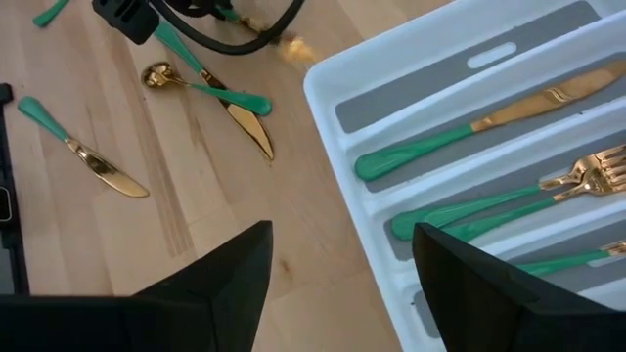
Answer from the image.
**Could you tell me how far apart pixel [29, 192] and pixel [103, 222] really are?**
about 11.4 cm

**Along the viewing direction, how far away is pixel [29, 192]?**
about 35.6 cm

**Say how far pixel [260, 107] is from pixel [33, 117].**
about 29.3 cm

**What's the range from the camera to pixel [304, 315]?**
about 25.8 cm

**Who is nearer to the camera, pixel [373, 154] or pixel [33, 117]?**
pixel [373, 154]

**What distance separates pixel [260, 107] from the camera?**
about 31.3 cm

